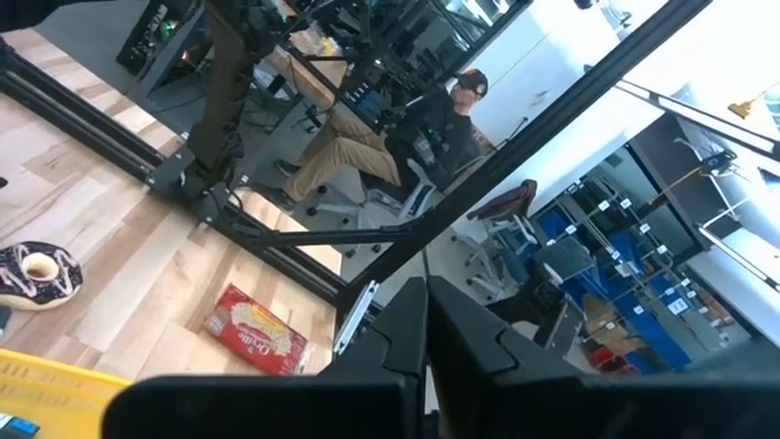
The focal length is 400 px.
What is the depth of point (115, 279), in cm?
51.6
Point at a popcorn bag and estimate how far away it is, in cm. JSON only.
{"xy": [241, 323], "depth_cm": 60.1}
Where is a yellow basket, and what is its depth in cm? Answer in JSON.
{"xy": [55, 394], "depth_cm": 37.6}
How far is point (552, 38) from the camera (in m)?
4.261
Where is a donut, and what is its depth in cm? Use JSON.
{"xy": [42, 278], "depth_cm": 42.7}
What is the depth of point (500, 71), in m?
4.437
